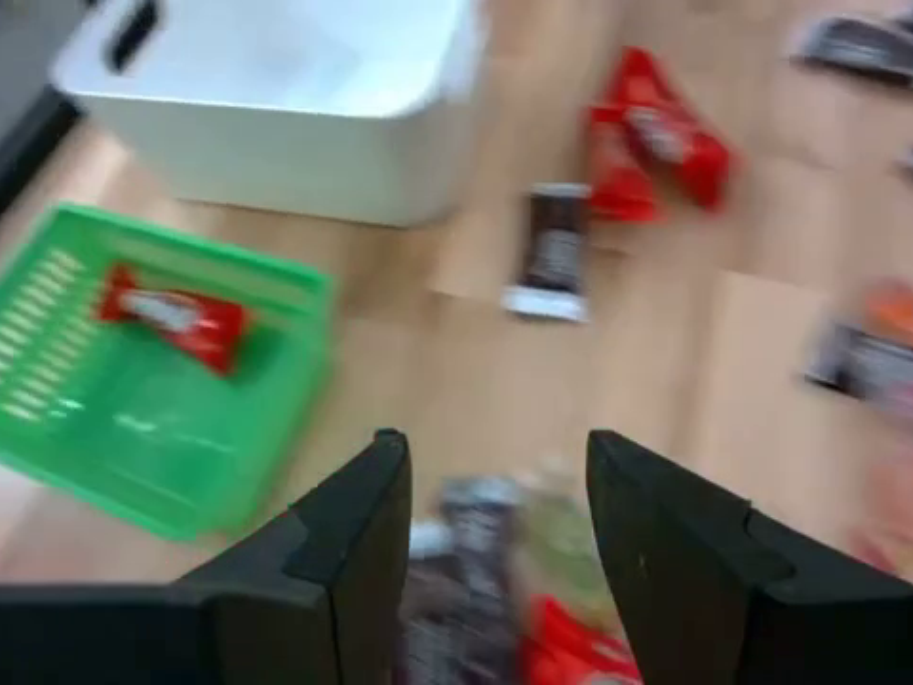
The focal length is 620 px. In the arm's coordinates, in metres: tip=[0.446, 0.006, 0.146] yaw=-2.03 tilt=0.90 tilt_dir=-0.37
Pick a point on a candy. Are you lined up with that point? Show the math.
Candy: at (482, 573)
Spot straight below the gripper: (516, 591)
Error right in the image ≈ -0.012 m
Error up in the image ≈ 0.006 m
Image right, in the arm's axes = (cos(yaw), sin(yaw)) = (cos(-2.03), sin(-2.03)) = (-0.443, -0.896)
Image up, in the arm's axes = (-sin(yaw), cos(yaw)) = (0.896, -0.443)
Move = error right · image right + error up · image up = -0.012 · (-0.443, -0.896) + 0.006 · (0.896, -0.443) = (0.011, 0.008) m
Target = tip + move = (0.446, 0.006) + (0.011, 0.008) = (0.457, 0.014) m
Distance to move = √(0.011² + 0.008²) = 0.014 m
Lined up (within 0.02 m)? 0.014 < 0.02, so yes
